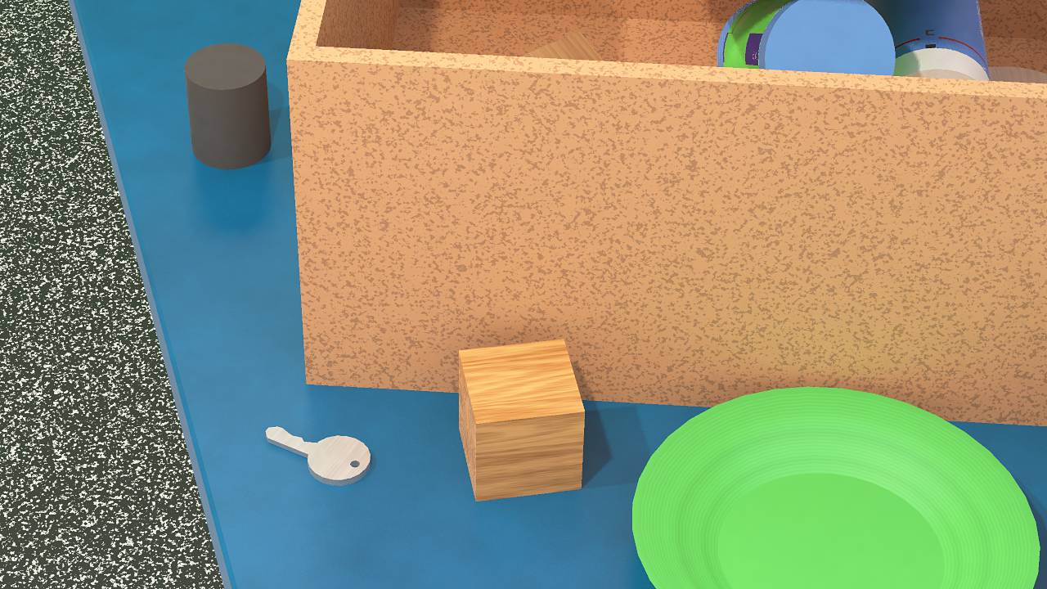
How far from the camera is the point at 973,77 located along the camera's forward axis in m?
1.031

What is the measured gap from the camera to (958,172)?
898mm

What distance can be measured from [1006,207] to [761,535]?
6.41 inches

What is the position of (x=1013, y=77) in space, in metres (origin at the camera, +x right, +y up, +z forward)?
(0.237, 0.105, 1.112)

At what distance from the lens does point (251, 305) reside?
1033 millimetres

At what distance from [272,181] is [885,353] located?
31.6 centimetres

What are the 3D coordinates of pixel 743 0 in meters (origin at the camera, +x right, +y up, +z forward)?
(0.114, 0.153, 1.196)

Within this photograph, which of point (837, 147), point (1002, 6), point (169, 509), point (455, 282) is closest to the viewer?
point (837, 147)

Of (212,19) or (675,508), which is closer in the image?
(675,508)

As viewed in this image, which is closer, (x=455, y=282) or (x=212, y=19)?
(x=455, y=282)

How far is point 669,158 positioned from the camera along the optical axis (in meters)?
0.903

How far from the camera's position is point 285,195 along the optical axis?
1094 mm

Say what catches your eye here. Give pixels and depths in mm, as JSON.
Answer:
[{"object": "block", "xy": [520, 420], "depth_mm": 917}]

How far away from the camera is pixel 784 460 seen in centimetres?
95.4

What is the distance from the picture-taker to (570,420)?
3.026 ft

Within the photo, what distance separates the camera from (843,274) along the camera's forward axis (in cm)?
93.5

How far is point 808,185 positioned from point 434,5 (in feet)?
1.179

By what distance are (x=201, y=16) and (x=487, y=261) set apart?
0.333 metres
